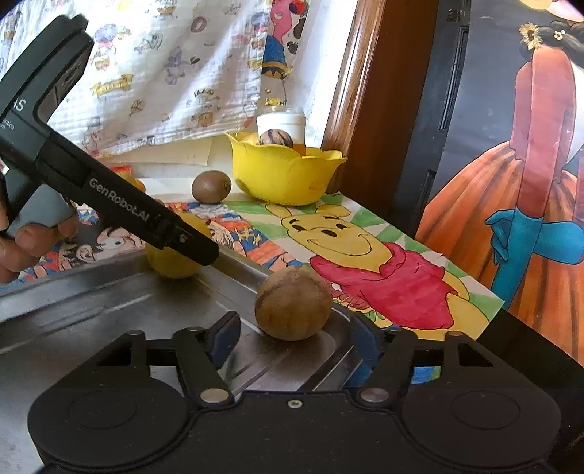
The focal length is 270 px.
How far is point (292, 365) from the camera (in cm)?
15.4
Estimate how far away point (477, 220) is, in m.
0.515
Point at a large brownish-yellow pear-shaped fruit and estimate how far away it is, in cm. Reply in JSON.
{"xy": [295, 298], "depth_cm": 15.8}
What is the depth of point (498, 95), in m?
0.408
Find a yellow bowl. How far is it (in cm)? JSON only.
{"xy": [272, 173], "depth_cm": 39.1}
